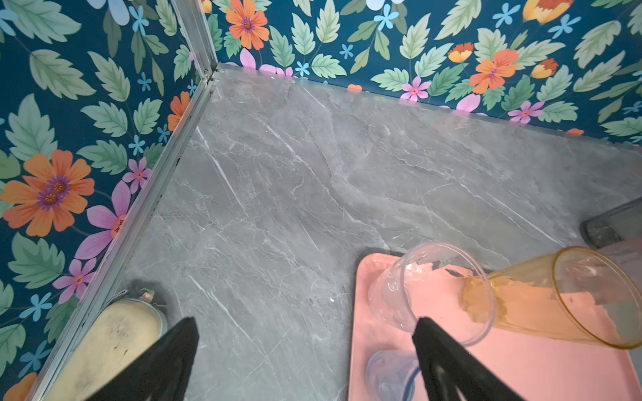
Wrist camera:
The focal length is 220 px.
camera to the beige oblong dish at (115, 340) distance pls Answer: 246 mm
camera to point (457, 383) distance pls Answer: 63 mm
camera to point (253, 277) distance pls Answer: 328 mm
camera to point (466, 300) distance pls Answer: 322 mm
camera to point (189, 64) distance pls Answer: 485 mm
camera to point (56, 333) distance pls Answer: 317 mm
